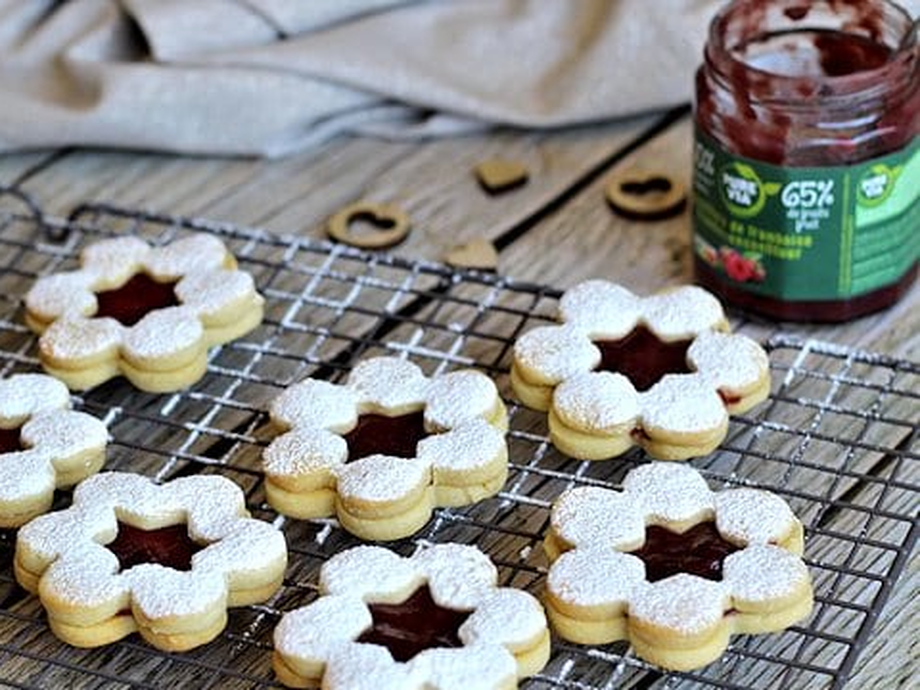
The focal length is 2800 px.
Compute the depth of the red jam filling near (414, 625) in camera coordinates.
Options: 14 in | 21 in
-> 21 in
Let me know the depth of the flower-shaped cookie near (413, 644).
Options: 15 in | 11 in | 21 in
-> 21 in
